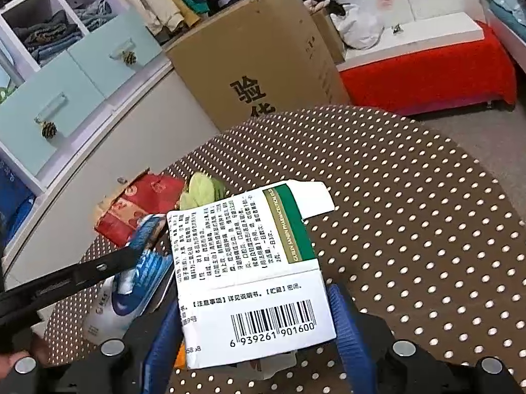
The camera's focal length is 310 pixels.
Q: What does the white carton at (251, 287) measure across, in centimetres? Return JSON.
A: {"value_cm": 5.1}
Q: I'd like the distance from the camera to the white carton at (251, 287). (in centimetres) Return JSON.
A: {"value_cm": 10.6}
